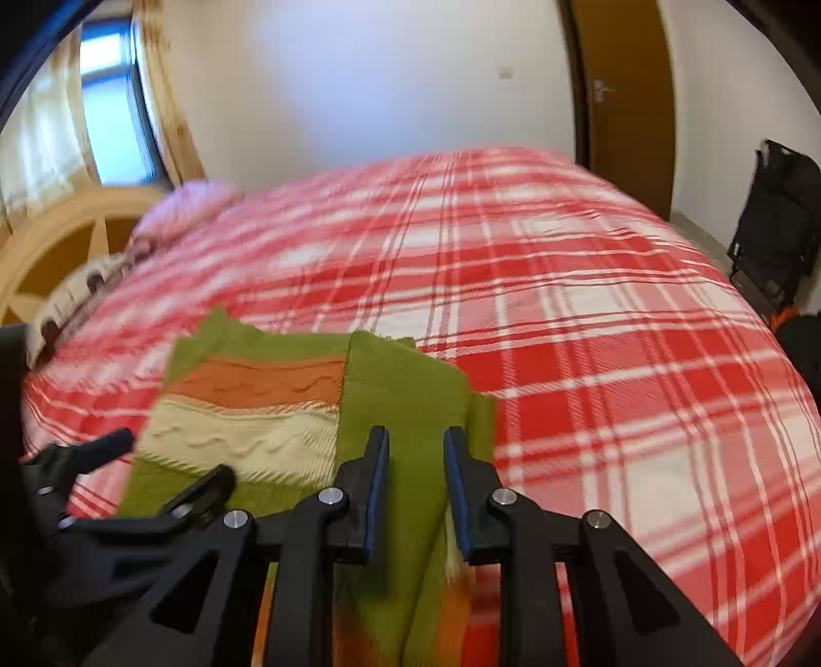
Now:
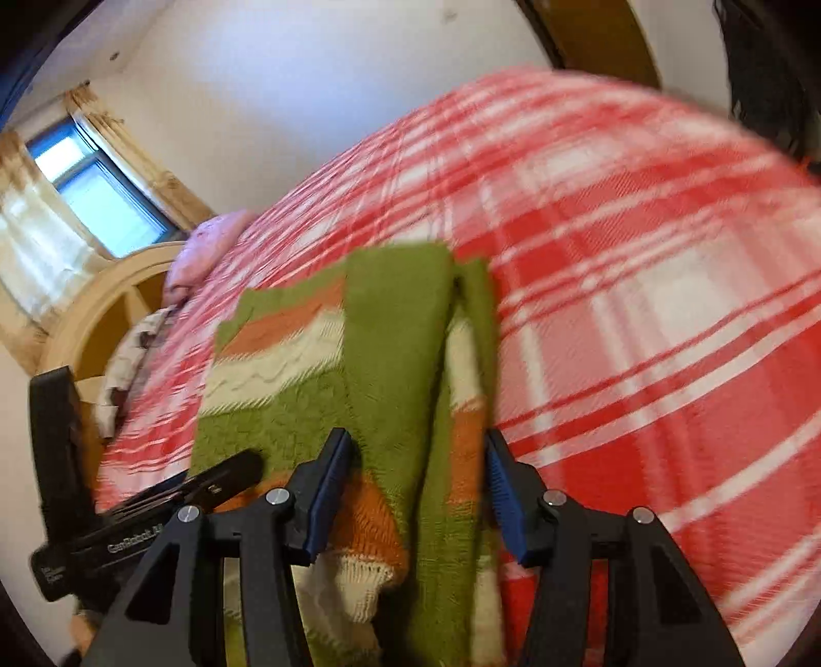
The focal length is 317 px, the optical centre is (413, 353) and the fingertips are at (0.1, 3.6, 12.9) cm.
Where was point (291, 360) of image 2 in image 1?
[265, 447]
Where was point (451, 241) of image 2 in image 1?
[453, 346]
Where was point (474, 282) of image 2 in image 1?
[482, 427]
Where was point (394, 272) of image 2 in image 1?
[406, 387]
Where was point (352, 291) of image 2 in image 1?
[350, 389]
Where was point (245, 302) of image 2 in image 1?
[212, 325]
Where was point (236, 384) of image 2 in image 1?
[194, 441]
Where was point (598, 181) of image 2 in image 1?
[615, 336]
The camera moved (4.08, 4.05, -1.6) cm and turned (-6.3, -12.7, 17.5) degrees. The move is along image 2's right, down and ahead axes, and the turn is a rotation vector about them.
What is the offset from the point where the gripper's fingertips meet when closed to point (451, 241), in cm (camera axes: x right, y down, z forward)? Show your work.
Match in image 1: (453, 346)
Lens distortion: small
Corrected for the turn = (453, 346) rotated by (6.3, 12.7, -17.5) degrees = (518, 286)
Parallax in x = 518 - 451 = 67 px
Pixels from centre = 518 - 413 = 105 px
Depth = (focal length * move right - pixels from centre * move ahead) / parallax = (317 * 4.08 - 105 * (-1.6)) / 67 = (1293.36 - (-168)) / 67 = 1461.36 / 67 = 21.8 cm
Right of the camera: about 2.7 cm
Down from the camera: about -8.1 cm
Offset = (right, down, depth) - fingertips = (2.7, -8.1, 21.8) - (0.1, 3.6, 12.9) = (2.6, -11.7, 8.9) cm
Between the fingers? no
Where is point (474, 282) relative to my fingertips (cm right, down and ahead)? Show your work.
Match in image 1: (482, 427)
Lens distortion: small
Corrected for the turn = (482, 427) rotated by (6.3, 12.7, -17.5) degrees = (573, 359)
Parallax in x = 573 - 474 = 99 px
Pixels from centre = 573 - 413 = 160 px
Depth = (focal length * move right - pixels from centre * move ahead) / parallax = (317 * 4.08 - 160 * (-1.6)) / 99 = (1293.36 - (-256)) / 99 = 1549.36 / 99 = 15.7 cm
Right of the camera = (x - centre x) * depth / focal length = (474 - 413) * 15.7 / 317 = 3.0 cm
Down from the camera = (y - centre y) * depth / focal length = (282 - 353) * 15.7 / 317 = -3.5 cm
Offset = (right, down, depth) - fingertips = (3.0, -3.5, 15.7) - (0.1, 3.6, 12.9) = (2.9, -7.1, 2.8) cm
Between the fingers? no
